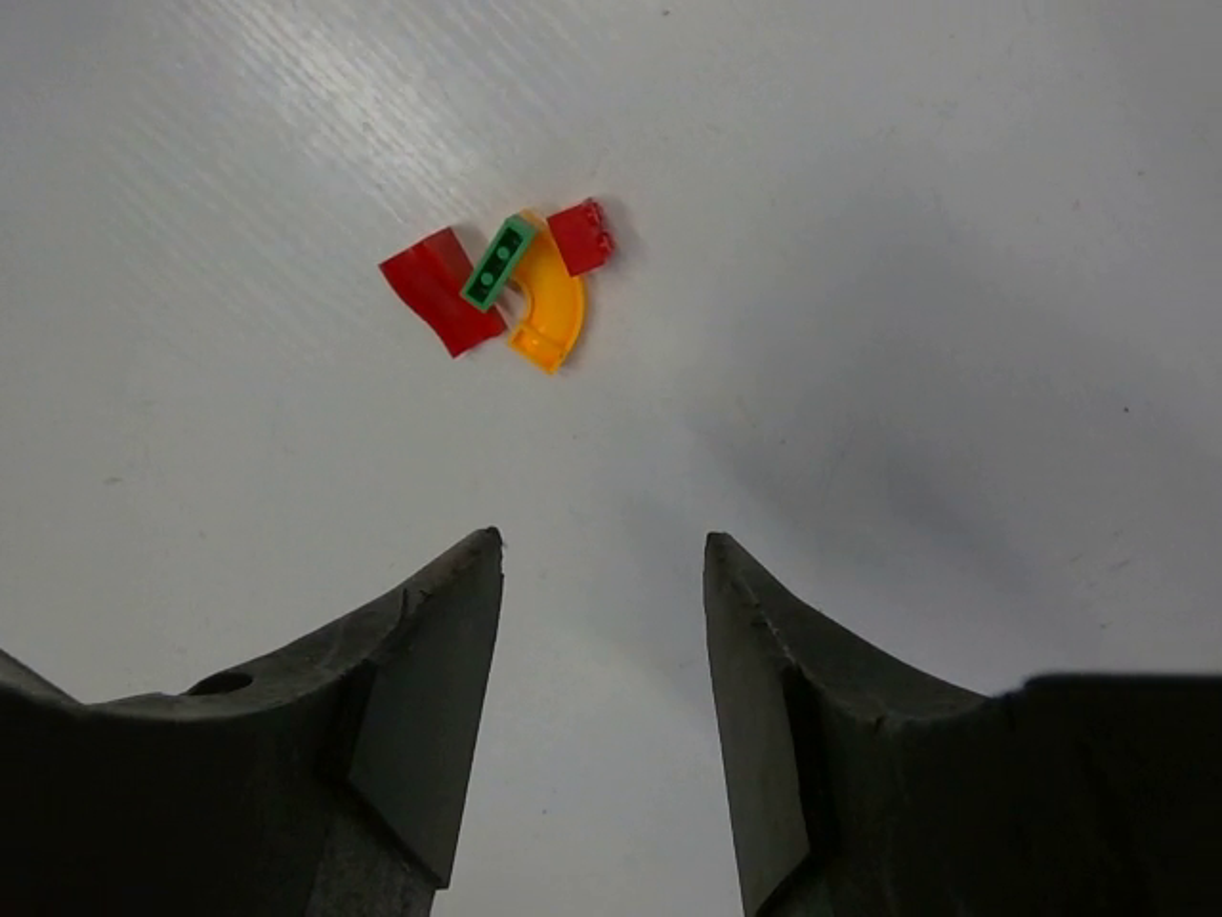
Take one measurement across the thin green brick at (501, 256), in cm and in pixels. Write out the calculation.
Real span ≈ 2.6 cm
Opposite edges: (473, 304), (526, 217)
Span in pixels = √((526 − 473)² + (304 − 217)²) = 102 px
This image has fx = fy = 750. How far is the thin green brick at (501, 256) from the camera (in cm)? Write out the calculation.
Distance = focal length × real span / span in pixels = 750 × 2.6 / 102 = 19.1 cm
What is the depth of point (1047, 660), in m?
0.242
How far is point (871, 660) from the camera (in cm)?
8.5
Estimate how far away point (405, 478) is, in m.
0.240
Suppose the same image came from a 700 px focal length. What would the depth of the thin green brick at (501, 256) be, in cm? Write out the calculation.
Distance = focal length × real span / span in pixels = 700 × 2.6 / 102 = 17.8 cm
